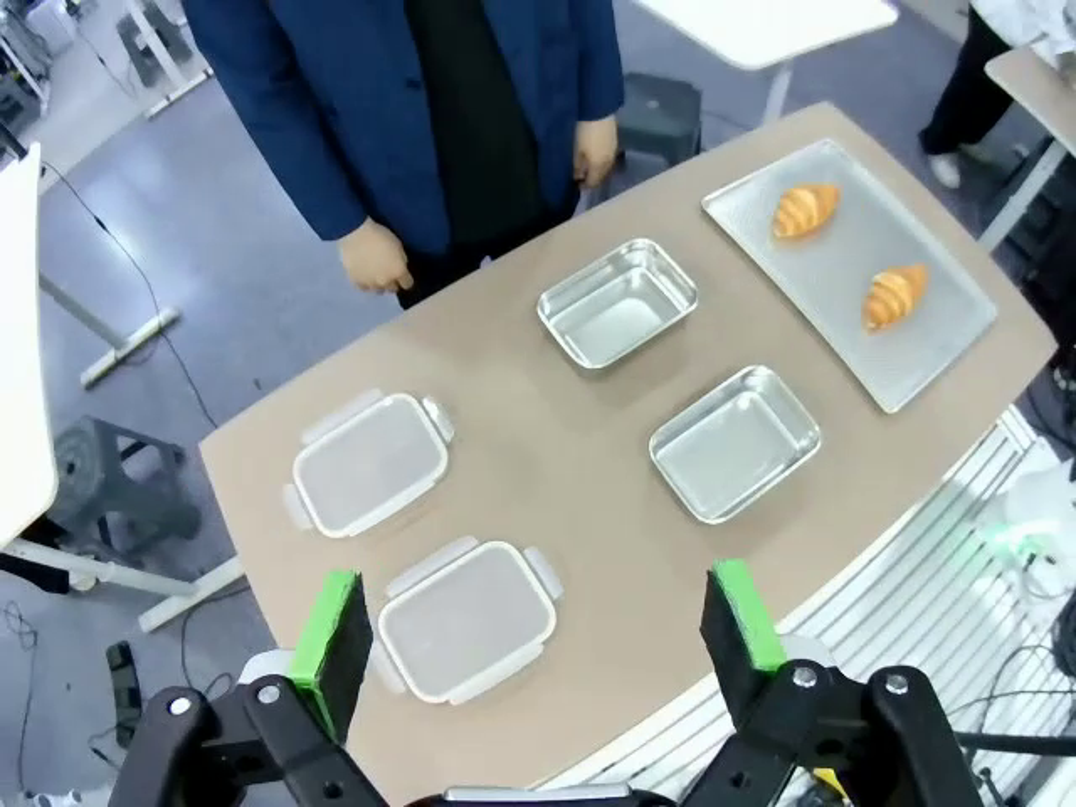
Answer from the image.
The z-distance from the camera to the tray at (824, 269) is 79.6cm.
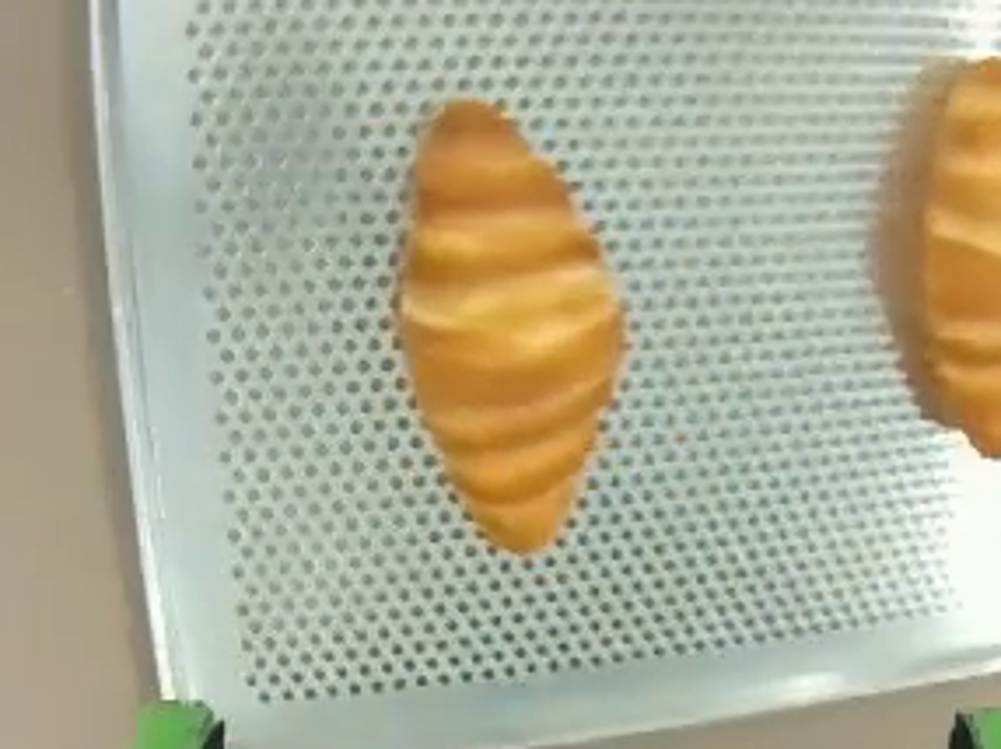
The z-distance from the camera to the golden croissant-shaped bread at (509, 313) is 37.2cm.
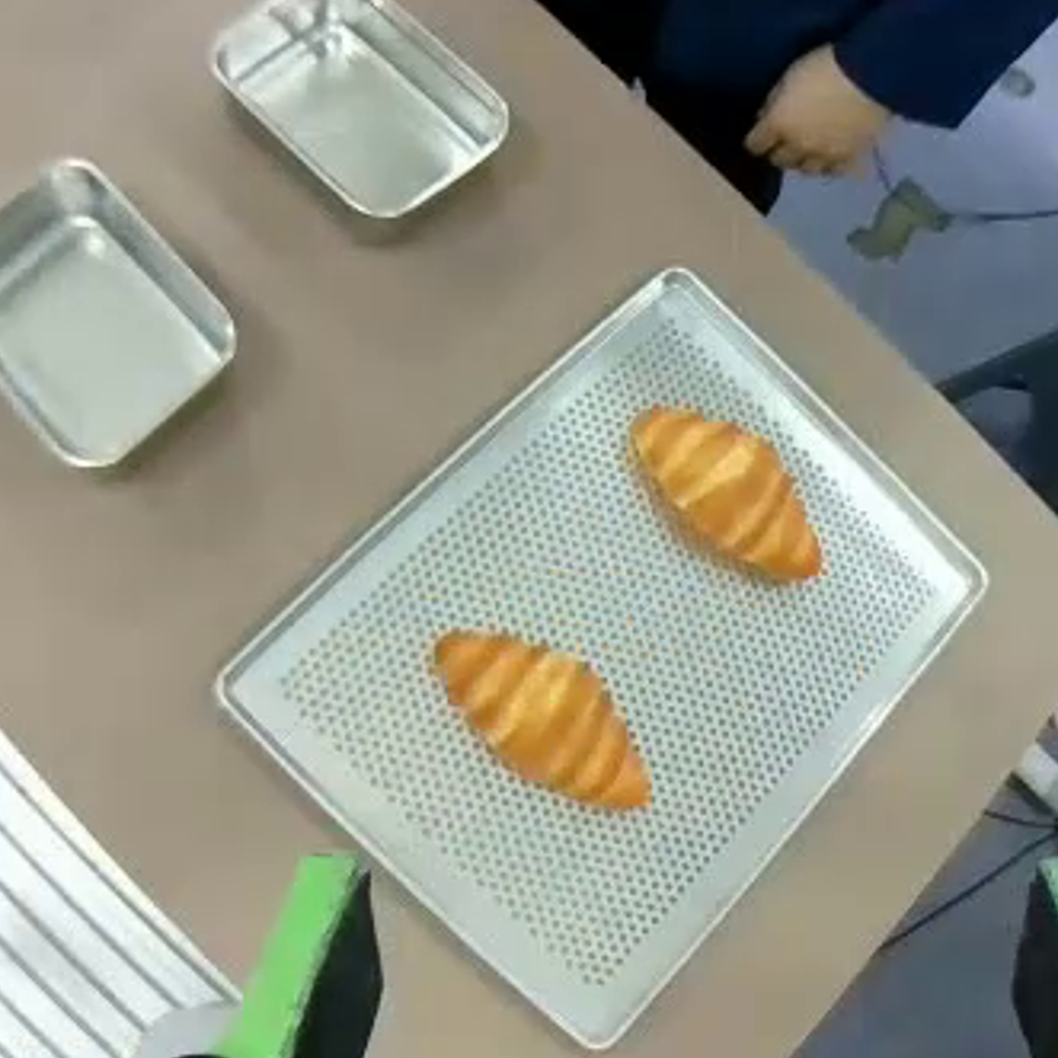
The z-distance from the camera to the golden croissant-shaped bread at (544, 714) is 62.2cm.
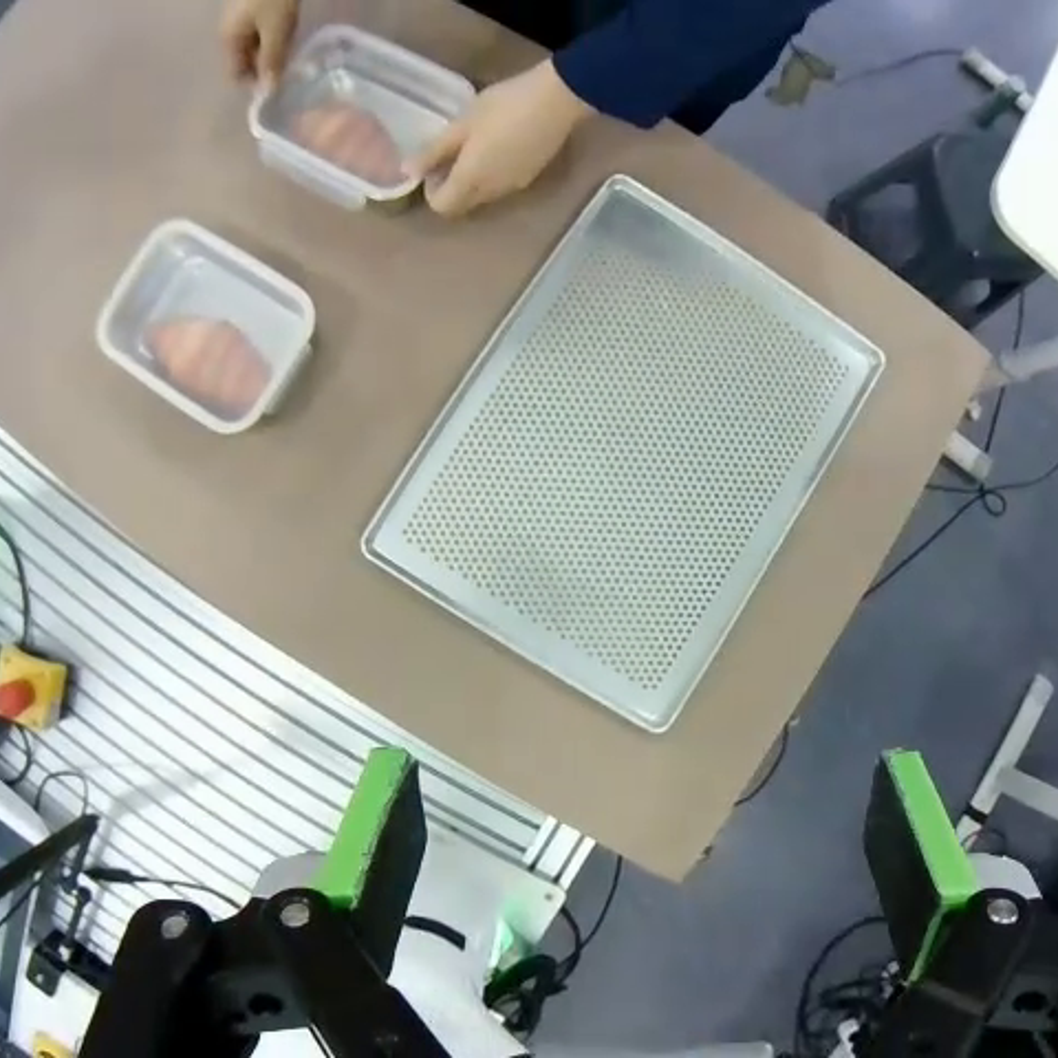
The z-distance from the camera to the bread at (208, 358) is 58.4cm.
